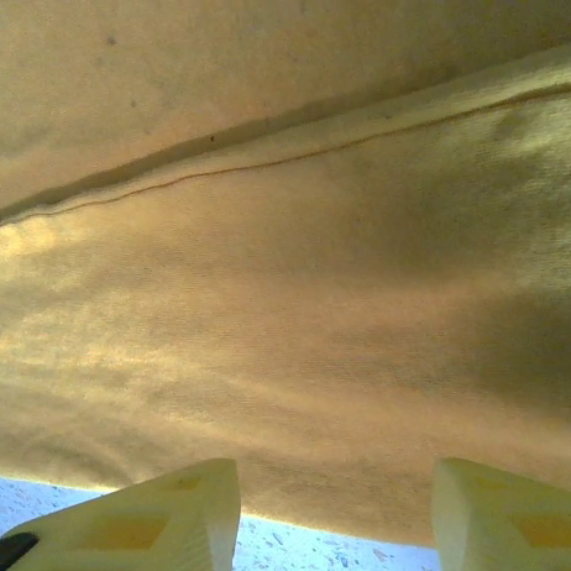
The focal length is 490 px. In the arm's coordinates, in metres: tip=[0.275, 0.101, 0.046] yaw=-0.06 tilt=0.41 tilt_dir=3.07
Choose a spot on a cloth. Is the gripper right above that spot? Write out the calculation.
Cloth: at (325, 284)
Going straight down, the gripper lands at: (391, 377)
Gap right in the image ≈ -0.017 m
Gap up in the image ≈ 0.023 m
Image right, in the arm's axes = (cos(yaw), sin(yaw)) = (cos(-0.06), sin(-0.06)) = (0.998, -0.060)
Image up, in the arm's axes = (-sin(yaw), cos(yaw)) = (0.060, 0.998)
Move = gap right × image right + gap up × image up = -0.017 × (0.998, -0.060) + 0.023 × (0.060, 0.998) = (-0.016, 0.024) m
Goal = tip + move = (0.275, 0.101) + (-0.016, 0.024) = (0.259, 0.125) m
Distance to move = √((-0.016)² + 0.024²) = 0.029 m
Lined up (within 0.02 m)? 0.029 ≥ 0.02, so no
